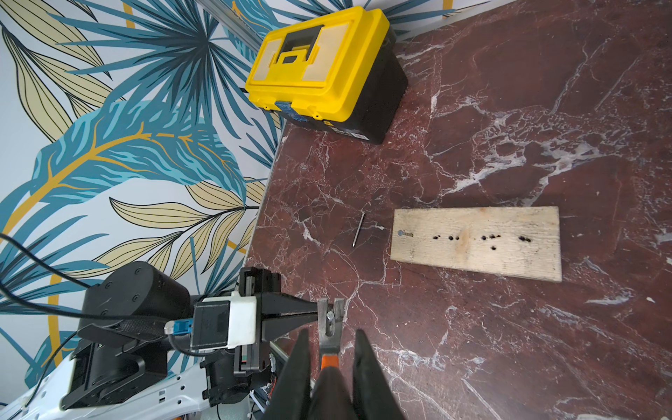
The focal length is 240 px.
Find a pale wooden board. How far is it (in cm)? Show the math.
Pixel: (519, 258)
Edge pixels: (476, 208), (476, 271)
Size in the image = 271 - 208 = 63 px
Physical size: about 7.9 cm
Distance = focal length * physical size / size in the image = 240 * 7.9 / 63 = 30.1 cm
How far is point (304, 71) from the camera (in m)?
0.429
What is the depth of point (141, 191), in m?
0.579
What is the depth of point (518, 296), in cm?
30.4
